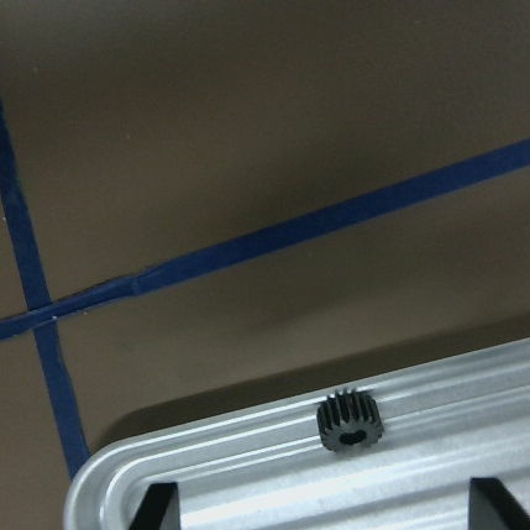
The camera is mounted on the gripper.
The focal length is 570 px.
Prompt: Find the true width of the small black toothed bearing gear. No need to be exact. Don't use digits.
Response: twenty-one millimetres

